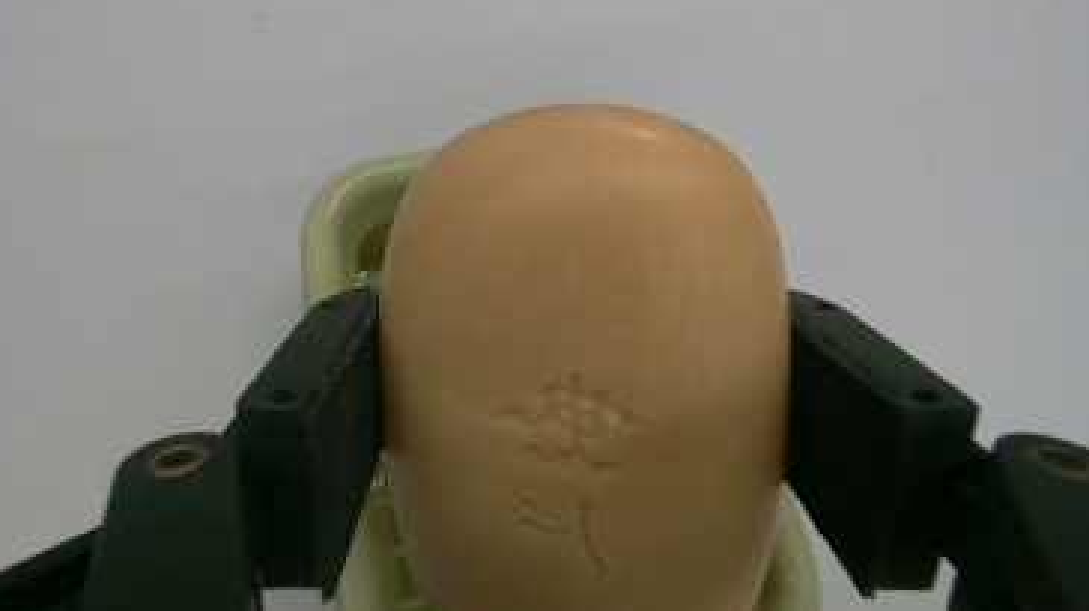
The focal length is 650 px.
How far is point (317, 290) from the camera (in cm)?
13.9
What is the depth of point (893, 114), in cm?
19.8
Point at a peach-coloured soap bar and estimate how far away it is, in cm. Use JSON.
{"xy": [583, 314], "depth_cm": 7.6}
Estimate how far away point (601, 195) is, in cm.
7.6
